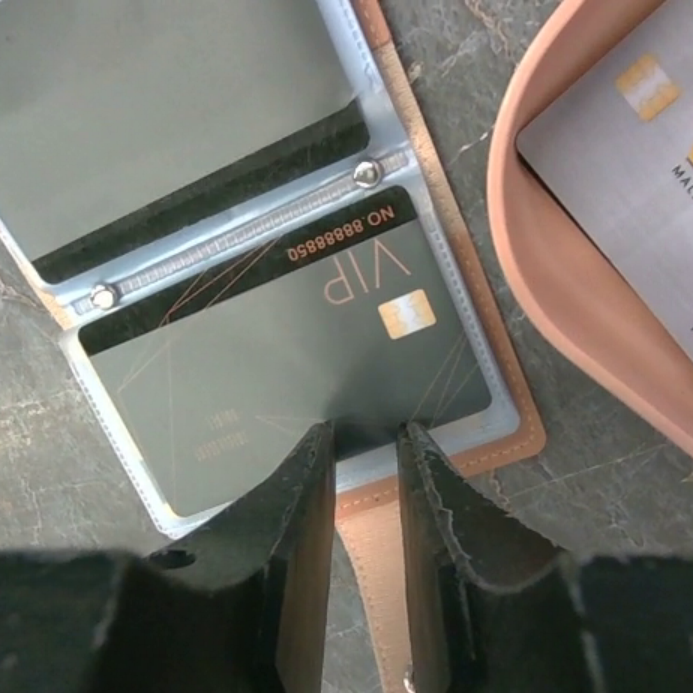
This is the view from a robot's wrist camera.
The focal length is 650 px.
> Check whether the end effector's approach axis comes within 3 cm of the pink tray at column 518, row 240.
no
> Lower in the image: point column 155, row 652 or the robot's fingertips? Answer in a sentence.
Point column 155, row 652 is lower in the image.
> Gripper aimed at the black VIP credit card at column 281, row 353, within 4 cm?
yes
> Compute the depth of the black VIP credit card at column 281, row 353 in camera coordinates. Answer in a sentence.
In camera coordinates, the black VIP credit card at column 281, row 353 has a depth of 15.5 cm.
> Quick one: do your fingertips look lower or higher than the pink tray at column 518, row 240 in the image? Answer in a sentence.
The fingertips are lower in the image.
